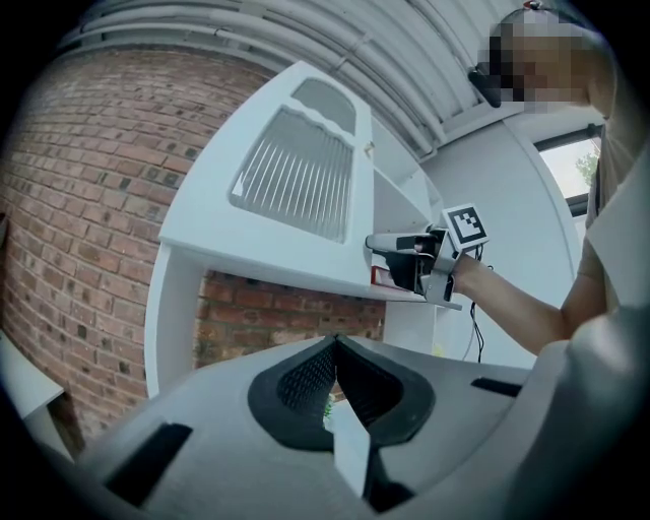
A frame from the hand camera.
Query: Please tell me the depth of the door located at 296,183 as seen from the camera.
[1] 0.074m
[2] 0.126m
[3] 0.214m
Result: [3]
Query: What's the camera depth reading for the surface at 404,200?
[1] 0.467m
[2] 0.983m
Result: [1]
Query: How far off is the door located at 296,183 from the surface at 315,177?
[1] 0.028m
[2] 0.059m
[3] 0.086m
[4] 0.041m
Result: [4]
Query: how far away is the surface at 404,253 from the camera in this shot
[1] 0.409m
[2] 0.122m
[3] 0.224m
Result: [3]
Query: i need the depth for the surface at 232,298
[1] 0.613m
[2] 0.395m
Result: [2]
